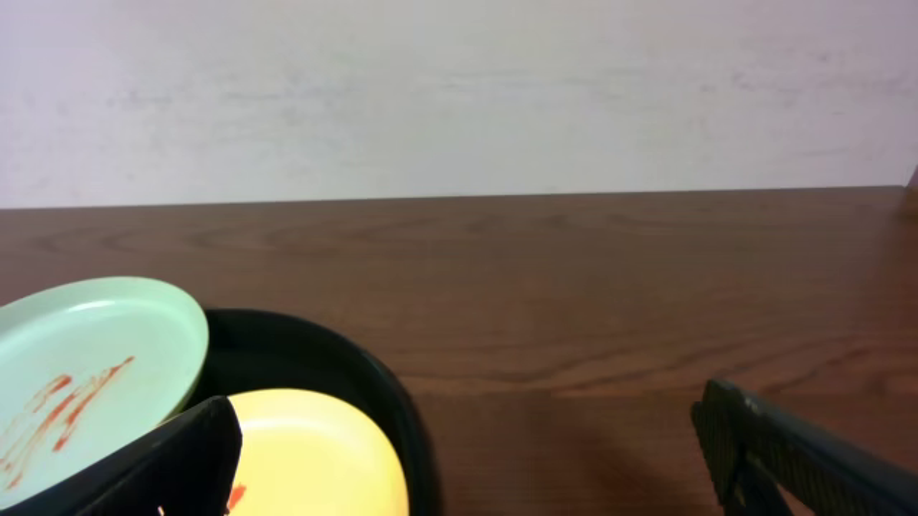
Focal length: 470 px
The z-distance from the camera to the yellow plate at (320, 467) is twenty-six centimetres.
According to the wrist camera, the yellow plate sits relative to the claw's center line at fifteen centimetres down.
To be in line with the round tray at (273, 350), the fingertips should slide fourteen centimetres left.
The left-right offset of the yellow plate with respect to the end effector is eight centimetres left.
